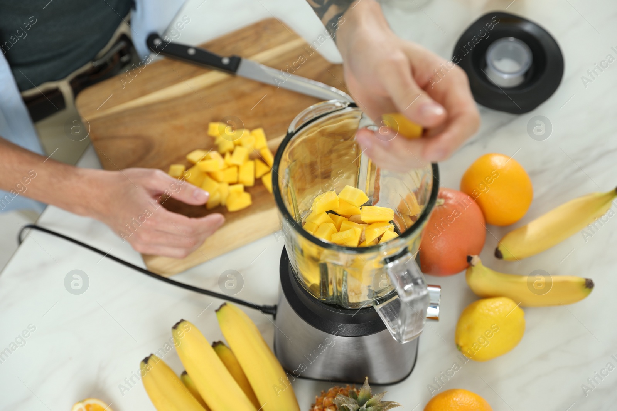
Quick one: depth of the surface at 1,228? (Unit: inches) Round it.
49 inches.
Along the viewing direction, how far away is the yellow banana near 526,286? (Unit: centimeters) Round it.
73 centimeters.
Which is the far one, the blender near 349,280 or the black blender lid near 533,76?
The black blender lid.
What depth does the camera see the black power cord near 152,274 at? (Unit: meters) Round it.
0.80 meters.
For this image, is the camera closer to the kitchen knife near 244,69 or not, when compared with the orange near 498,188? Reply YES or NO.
NO.
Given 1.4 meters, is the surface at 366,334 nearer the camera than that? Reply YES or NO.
YES.
